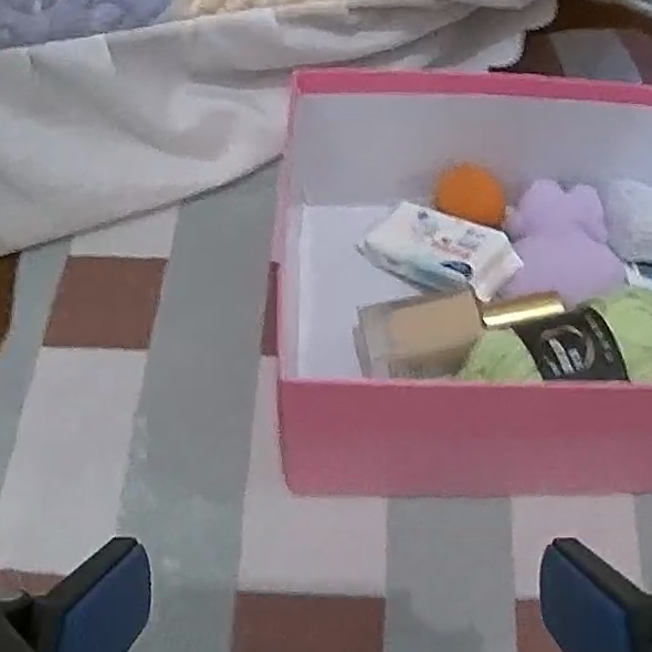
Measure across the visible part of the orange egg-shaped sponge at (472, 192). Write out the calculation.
True size ≈ 4.3 cm
Opposite edges: (436, 182), (505, 202)
Size in the image = √((505 − 436)² + (202 − 182)²) = 72 px
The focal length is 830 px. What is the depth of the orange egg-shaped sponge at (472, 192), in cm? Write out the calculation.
Distance from the camera = focal length × true size ÷ size in the image = 830 × 4.3 ÷ 72 = 49.6 cm
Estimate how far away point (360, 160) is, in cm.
47.8
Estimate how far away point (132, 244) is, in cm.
49.4
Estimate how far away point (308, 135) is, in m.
0.460
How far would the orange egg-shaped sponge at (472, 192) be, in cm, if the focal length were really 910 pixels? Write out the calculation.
Distance from the camera = focal length × true size ÷ size in the image = 910 × 4.3 ÷ 72 = 54.3 cm
